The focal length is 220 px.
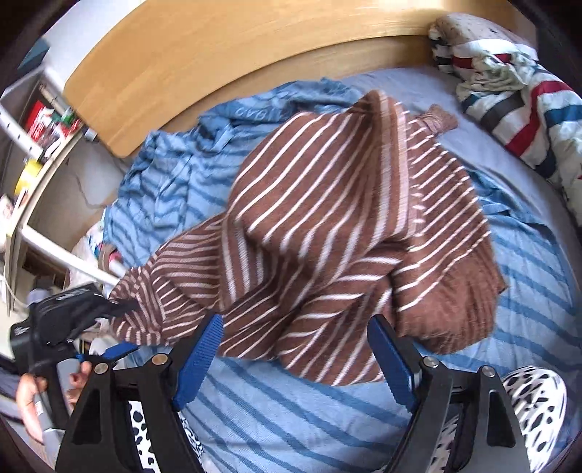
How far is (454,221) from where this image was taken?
18.1cm

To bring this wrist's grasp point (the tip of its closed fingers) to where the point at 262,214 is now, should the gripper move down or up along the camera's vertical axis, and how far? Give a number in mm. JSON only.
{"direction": "up", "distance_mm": 63}

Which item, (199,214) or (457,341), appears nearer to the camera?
(457,341)

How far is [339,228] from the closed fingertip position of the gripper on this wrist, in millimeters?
61

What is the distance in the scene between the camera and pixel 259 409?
197 millimetres

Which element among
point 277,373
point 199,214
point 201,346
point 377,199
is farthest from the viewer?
point 199,214

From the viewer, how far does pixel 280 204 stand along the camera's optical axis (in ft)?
0.523

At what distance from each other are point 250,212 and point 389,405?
0.215 m

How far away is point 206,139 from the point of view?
394 millimetres

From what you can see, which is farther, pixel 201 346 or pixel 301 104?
pixel 301 104

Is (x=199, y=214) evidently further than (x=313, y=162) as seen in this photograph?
Yes

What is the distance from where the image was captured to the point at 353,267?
0.472 feet

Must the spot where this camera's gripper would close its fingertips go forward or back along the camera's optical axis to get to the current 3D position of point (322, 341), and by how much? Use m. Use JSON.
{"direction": "forward", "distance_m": 0.045}

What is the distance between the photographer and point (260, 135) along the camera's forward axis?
363 mm

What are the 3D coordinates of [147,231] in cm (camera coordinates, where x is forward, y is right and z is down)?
(36.6, -27.5, -4.0)

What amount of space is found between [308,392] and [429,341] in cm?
12.8

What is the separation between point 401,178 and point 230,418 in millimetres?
288

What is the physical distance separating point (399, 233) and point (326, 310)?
7.0cm

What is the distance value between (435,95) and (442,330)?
0.477m

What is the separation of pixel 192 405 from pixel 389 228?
0.958 feet

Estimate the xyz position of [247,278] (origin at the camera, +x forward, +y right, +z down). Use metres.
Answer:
(0.177, -0.035, 0.021)

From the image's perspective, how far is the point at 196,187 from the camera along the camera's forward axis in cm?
35.2

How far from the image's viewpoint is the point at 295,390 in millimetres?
199

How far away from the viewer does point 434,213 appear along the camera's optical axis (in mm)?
189

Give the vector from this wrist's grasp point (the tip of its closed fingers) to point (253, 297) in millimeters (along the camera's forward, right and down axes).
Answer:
(61, -34, 3)

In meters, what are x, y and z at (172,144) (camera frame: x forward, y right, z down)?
(0.371, -0.240, -0.217)

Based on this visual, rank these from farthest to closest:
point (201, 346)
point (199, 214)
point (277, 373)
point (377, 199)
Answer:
point (199, 214), point (277, 373), point (377, 199), point (201, 346)
